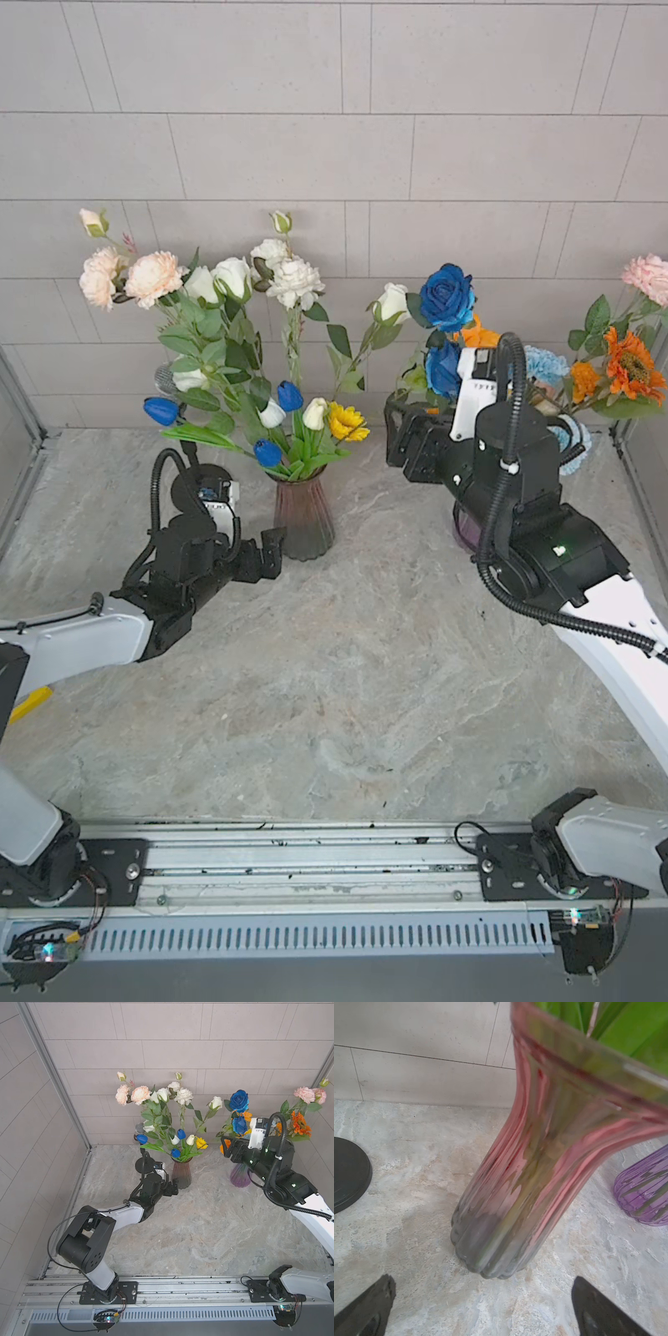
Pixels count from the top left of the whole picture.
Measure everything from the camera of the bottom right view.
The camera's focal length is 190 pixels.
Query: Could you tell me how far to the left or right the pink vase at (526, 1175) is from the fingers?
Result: right: 1.1 in
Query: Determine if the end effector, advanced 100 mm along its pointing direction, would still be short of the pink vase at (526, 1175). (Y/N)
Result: N
